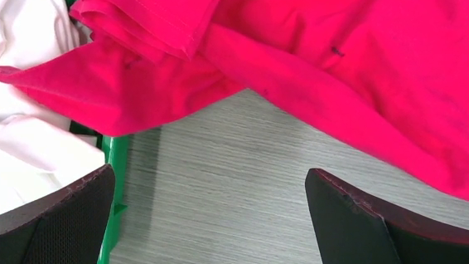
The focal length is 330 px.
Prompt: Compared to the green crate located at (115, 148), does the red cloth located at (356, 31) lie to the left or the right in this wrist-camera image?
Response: right

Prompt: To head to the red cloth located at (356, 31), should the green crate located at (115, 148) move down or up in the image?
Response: up

